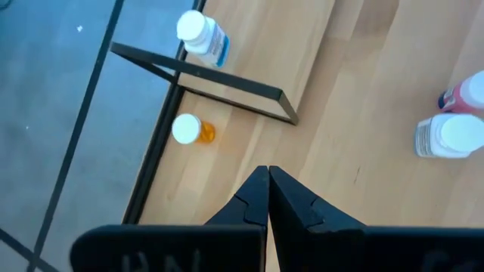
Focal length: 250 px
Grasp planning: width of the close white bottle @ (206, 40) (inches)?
1.9
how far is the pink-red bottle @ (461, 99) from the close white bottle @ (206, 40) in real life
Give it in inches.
12.0
